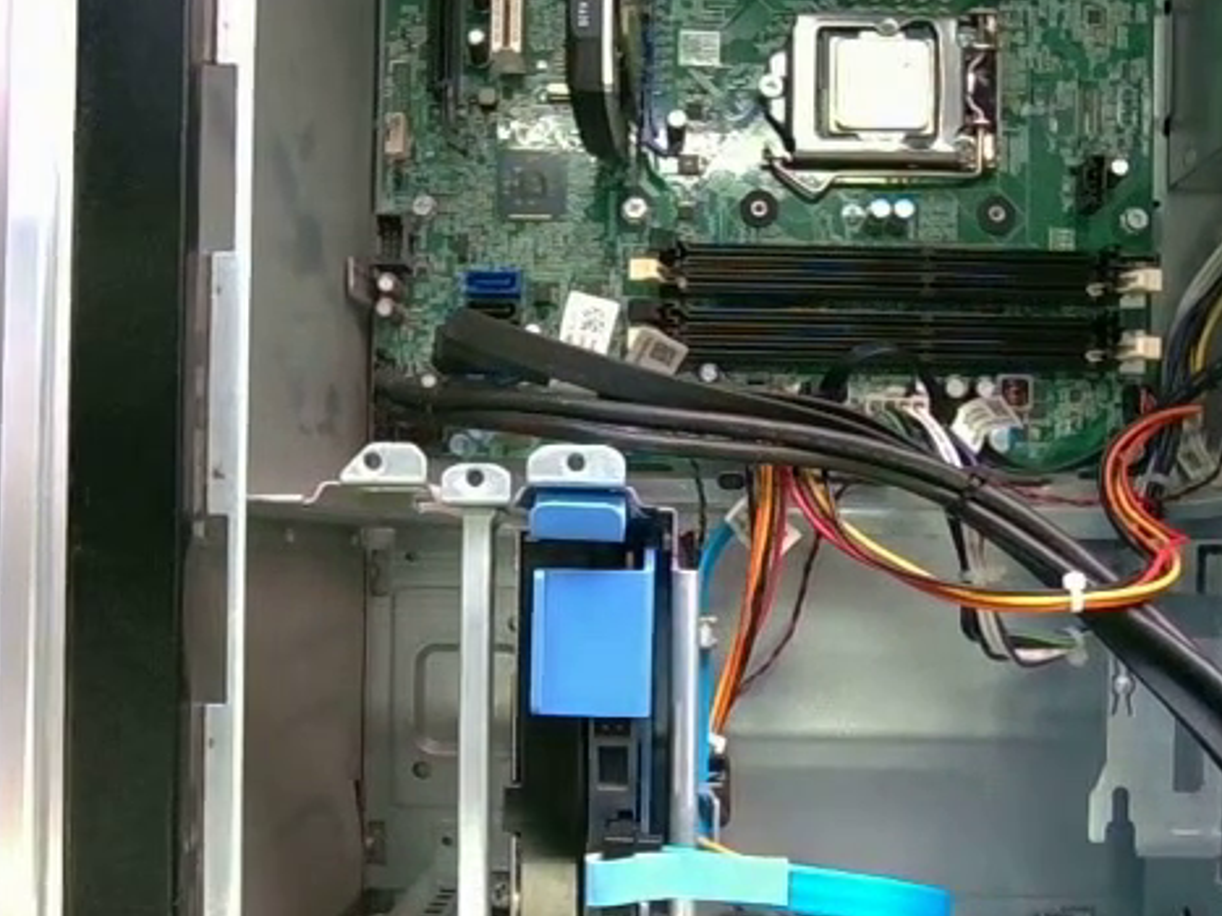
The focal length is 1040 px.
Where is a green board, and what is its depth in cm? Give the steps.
Pixel: (1076, 37)
Edges: (404, 145), (1152, 145)
Size in the image = 1152 − 404 = 748 px
Actual size ≈ 23.9 cm
Depth = focal length × actual size ÷ size in the image = 1040 × 23.9 ÷ 748 = 33.2 cm
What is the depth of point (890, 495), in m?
0.337
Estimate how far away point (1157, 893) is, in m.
0.323
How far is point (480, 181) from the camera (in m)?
0.327
